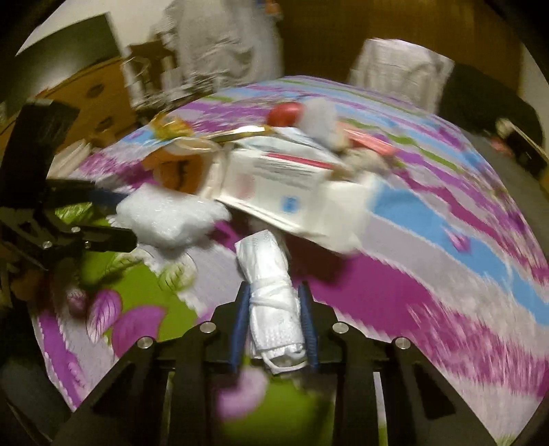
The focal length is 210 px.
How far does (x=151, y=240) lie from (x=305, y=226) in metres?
0.114

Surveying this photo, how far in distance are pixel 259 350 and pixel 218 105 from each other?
0.525 m

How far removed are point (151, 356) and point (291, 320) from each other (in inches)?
2.51

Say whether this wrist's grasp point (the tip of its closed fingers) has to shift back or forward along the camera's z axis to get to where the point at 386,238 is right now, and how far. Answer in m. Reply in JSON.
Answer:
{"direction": "forward", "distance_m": 0.027}

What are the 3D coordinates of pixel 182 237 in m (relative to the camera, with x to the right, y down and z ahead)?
(-0.064, 0.002, 0.139)

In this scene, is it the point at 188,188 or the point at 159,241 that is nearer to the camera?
the point at 159,241

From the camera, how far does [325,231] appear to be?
0.122m

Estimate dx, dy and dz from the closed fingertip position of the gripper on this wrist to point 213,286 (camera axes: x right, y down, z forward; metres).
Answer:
(-0.038, -0.006, -0.006)

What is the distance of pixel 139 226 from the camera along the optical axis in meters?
0.143

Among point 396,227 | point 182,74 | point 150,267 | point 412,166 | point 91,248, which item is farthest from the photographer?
point 182,74

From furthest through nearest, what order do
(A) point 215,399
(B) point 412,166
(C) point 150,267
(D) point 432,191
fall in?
(B) point 412,166 > (D) point 432,191 > (C) point 150,267 > (A) point 215,399

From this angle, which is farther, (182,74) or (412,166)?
(182,74)

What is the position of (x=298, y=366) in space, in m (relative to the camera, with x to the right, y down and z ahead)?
(0.012, 0.061, 0.085)

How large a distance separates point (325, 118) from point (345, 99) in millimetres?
487

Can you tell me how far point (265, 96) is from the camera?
1.594 ft

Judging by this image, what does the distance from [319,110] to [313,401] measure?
0.796 feet

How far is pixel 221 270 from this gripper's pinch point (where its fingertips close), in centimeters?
3.7

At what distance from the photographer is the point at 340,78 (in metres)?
1.427

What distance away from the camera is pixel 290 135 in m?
0.181

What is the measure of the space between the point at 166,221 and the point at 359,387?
150 millimetres

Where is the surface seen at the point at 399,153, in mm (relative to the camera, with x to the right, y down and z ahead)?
(204, -133, 281)

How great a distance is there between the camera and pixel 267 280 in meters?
0.109

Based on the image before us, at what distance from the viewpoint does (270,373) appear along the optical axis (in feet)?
0.299

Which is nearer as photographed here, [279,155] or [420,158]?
[279,155]

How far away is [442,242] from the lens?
156 millimetres

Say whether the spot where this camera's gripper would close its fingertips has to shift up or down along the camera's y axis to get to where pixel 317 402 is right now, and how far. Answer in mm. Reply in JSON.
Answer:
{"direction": "down", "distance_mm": 47}

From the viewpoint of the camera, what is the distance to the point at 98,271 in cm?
12.5
